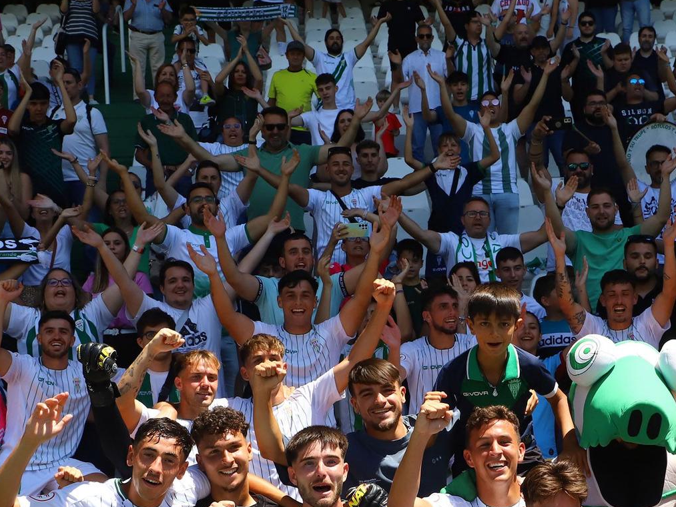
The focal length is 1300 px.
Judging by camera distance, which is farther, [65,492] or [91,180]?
[91,180]

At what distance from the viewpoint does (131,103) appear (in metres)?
12.6

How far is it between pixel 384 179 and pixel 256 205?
0.96m

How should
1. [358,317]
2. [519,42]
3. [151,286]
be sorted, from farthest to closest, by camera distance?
[519,42] → [151,286] → [358,317]

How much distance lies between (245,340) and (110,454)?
67.6 inches

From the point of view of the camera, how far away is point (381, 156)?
380 inches

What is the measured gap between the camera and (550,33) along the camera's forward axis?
12.2 meters

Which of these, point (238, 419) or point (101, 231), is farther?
point (101, 231)

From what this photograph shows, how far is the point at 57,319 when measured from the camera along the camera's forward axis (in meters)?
7.25

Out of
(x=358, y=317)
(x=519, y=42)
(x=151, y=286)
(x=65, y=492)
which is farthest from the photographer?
(x=519, y=42)

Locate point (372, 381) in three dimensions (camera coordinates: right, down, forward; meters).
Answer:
(0.14, 0.55, 5.53)

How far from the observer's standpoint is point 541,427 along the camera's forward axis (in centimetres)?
711

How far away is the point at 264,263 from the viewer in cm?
858

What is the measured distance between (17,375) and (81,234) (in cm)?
122

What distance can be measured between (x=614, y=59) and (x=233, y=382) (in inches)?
193

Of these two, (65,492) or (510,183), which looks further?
(510,183)

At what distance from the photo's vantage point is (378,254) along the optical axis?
22.5 feet

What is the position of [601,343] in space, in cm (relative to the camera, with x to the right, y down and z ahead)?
(108, 37, 526)

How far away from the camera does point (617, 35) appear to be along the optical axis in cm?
1430

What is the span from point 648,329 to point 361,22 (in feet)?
29.9

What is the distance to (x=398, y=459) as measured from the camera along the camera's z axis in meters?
5.38

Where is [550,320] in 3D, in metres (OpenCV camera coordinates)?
(1.29, 0.40, 7.84)

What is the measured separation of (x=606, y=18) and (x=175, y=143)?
221 inches
